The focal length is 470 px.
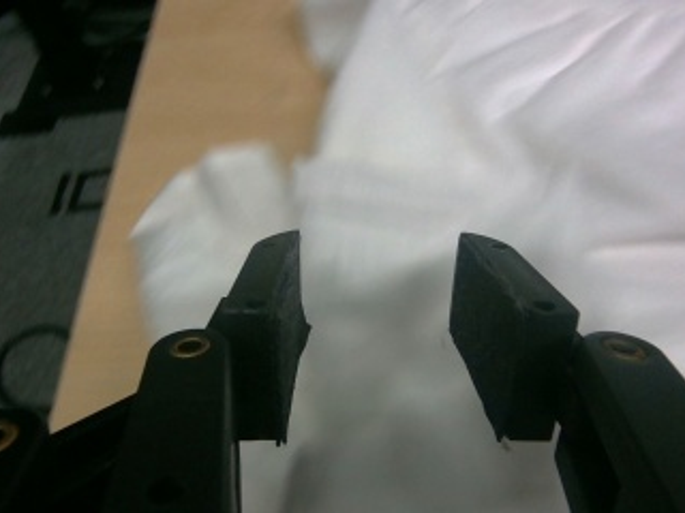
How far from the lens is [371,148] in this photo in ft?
0.745

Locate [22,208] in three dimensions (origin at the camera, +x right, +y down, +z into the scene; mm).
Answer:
(-694, -105, 991)

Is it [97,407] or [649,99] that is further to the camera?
[649,99]

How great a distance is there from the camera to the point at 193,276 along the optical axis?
0.631ft

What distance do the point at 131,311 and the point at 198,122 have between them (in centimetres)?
11.0

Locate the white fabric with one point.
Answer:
[546,161]

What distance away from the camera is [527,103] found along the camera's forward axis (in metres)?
0.235

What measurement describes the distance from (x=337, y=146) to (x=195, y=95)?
92 millimetres

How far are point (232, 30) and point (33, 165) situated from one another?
1.004 metres

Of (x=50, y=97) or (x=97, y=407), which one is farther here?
(x=50, y=97)

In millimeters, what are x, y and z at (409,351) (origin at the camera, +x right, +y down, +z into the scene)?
(25, 35, 171)

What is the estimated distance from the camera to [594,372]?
6.8cm

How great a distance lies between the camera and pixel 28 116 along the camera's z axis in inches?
45.24

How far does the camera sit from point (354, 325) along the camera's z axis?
0.584ft

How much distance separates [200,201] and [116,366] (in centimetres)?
8.0

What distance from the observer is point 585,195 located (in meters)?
0.204

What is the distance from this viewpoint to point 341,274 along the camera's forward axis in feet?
0.628

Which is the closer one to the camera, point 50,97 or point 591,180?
point 591,180
